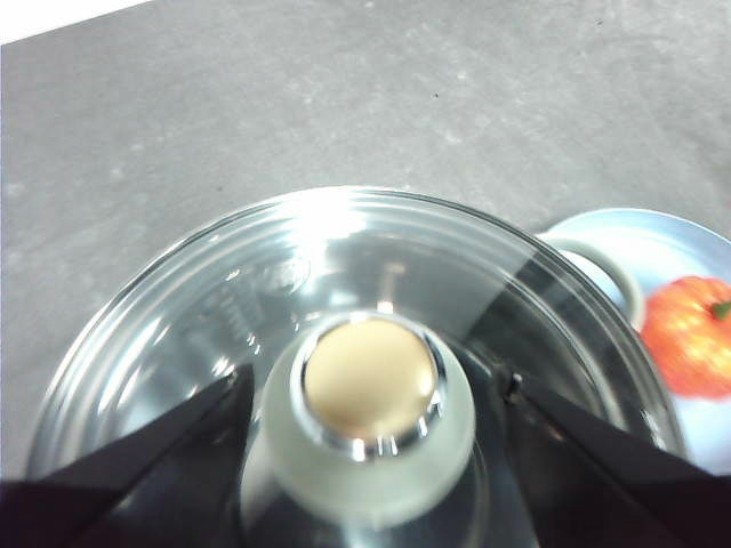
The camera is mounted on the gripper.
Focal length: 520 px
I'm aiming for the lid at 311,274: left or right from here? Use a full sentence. Relative to my fingers, the lid at 311,274 is on my left.
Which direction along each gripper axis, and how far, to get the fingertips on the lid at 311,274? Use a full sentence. The hand-frame displacement from the fingertips to the lid at 311,274 is 3.3 centimetres to the left, 2.3 centimetres down and 13.9 centimetres forward.
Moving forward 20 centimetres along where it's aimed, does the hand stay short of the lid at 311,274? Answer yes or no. No
